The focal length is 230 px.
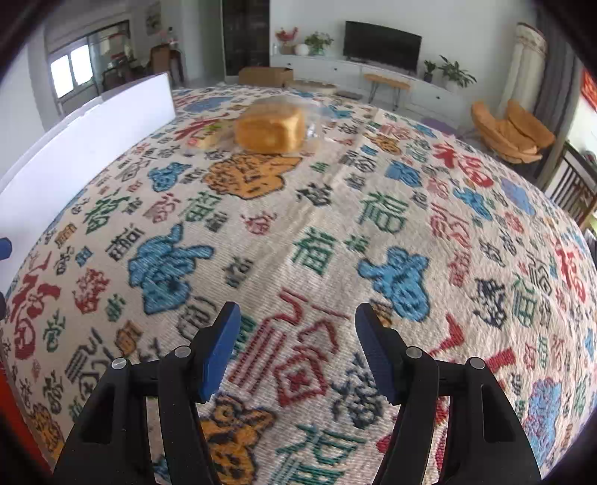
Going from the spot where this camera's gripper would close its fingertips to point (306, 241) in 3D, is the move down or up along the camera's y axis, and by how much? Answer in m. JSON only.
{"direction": "up", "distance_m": 0.041}

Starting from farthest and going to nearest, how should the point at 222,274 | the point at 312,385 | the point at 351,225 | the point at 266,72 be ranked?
1. the point at 266,72
2. the point at 351,225
3. the point at 222,274
4. the point at 312,385

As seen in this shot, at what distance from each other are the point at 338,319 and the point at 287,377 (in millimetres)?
46

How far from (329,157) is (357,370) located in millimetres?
216

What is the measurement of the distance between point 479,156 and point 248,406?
0.502 m

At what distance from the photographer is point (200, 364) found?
67mm

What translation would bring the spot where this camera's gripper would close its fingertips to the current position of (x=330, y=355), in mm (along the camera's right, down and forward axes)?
(19, 25, -10)

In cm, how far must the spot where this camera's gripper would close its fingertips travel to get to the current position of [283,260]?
4.1

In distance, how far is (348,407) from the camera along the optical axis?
0.100m

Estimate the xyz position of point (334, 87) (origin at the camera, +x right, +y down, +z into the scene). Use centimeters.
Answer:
(42.2, -175.2, 206.6)

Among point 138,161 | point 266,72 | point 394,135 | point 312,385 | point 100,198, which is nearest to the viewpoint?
point 312,385

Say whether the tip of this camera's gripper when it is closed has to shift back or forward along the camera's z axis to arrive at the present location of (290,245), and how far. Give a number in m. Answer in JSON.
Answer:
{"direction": "forward", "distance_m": 0.038}

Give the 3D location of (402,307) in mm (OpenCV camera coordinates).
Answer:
(71, 40, 138)

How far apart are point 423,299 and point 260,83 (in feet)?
9.507

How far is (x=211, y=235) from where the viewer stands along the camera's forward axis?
0.173 m

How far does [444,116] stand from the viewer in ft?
5.856

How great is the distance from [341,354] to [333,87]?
266.5cm

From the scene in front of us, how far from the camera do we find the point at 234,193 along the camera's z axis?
20.4cm

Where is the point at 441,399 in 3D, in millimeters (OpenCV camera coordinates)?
(90, 94, 97)

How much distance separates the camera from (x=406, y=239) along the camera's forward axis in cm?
17.3

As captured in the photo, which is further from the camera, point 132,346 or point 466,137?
point 466,137

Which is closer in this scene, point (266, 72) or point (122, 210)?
point (122, 210)

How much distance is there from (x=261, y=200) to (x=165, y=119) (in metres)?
0.309

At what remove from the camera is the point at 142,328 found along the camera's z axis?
0.123 m

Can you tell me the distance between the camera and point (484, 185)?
244 millimetres

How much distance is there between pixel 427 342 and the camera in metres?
0.122

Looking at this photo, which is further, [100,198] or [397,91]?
[397,91]
